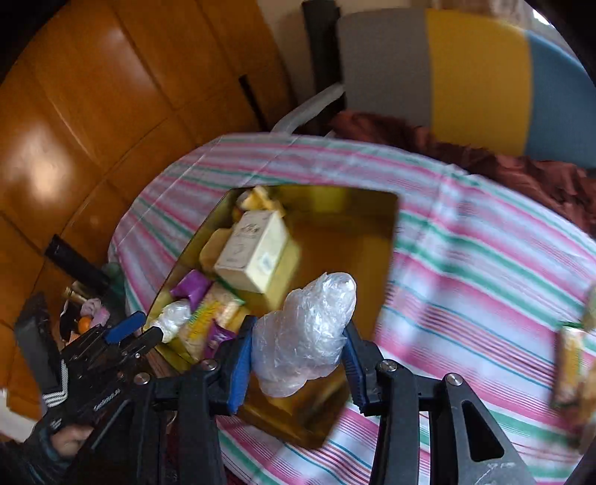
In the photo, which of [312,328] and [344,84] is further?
[344,84]

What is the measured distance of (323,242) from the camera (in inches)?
12.19

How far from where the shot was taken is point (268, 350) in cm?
10.8

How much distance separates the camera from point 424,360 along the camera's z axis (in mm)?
188

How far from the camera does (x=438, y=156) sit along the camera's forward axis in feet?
1.135

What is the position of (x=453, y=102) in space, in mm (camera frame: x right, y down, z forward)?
(557, -556, 519)

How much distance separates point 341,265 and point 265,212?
4.81 inches

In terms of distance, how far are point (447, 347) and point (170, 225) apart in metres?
0.567

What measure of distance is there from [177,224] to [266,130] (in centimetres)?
98.2

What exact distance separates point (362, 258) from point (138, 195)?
0.910 m

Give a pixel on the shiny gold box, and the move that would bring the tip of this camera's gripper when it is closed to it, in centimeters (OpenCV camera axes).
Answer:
(346,231), offset (6.8, -7.4, 17.8)

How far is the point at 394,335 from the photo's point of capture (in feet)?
0.703

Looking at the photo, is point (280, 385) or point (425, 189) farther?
point (425, 189)

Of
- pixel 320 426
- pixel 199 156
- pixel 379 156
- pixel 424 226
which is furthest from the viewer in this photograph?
pixel 199 156

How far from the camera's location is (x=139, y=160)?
2.299ft

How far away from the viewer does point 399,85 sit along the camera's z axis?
0.608 meters

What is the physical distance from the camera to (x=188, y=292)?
0.932 ft

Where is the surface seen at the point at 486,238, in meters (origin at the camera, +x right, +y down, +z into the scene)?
(0.258, -0.028, 0.229)
